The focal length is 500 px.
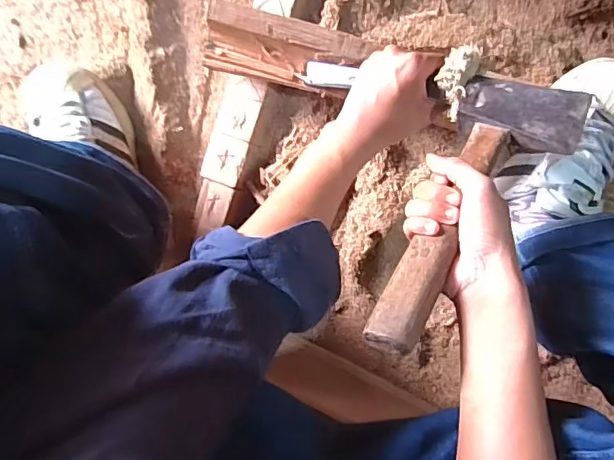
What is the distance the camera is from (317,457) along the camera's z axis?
0.377 m

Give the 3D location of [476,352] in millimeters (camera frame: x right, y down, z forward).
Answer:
(117, 84, 335)

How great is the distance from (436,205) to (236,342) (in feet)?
0.552

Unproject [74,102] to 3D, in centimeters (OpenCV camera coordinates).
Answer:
(-26.5, -14.9, 63.2)

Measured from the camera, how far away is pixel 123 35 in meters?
0.679

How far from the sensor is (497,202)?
13.80 inches

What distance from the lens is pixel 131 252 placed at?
1.712 feet

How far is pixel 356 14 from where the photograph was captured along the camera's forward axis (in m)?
0.597

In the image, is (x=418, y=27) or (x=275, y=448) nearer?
(x=275, y=448)

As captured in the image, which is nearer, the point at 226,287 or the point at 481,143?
the point at 226,287

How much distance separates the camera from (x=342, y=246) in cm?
62.7

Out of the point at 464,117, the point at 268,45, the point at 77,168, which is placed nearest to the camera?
the point at 464,117

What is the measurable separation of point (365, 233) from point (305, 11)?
27.9cm

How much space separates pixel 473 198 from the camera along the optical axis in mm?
356

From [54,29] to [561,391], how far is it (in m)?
0.794

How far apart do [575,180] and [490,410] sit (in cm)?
27.3

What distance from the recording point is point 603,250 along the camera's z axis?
17.19 inches

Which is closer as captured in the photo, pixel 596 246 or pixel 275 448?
pixel 275 448

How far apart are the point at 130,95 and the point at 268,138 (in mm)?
197

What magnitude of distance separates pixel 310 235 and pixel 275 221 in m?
0.046

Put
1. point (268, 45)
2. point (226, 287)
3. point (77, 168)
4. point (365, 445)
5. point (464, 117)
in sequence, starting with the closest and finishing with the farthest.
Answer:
point (226, 287)
point (365, 445)
point (464, 117)
point (77, 168)
point (268, 45)

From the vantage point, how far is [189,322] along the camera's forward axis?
31.9 centimetres

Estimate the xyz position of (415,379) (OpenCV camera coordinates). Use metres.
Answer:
(0.137, 0.186, 0.621)
